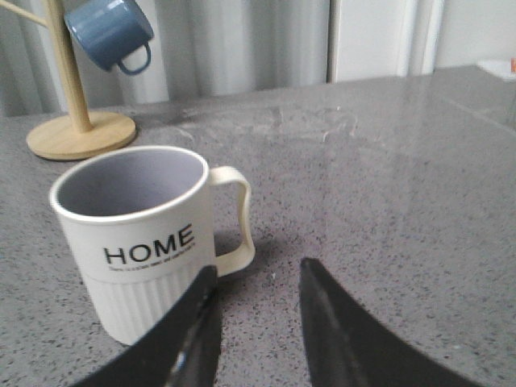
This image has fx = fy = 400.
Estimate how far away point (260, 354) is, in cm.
22.9
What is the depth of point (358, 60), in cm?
67.2
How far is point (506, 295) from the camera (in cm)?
26.0
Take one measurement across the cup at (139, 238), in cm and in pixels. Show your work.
Physical size: about 10.5 cm
Edge pixels: (77, 265), (250, 192)
Apparent size = sqrt((250 - 77)^2 + (265 - 192)^2) = 188 px
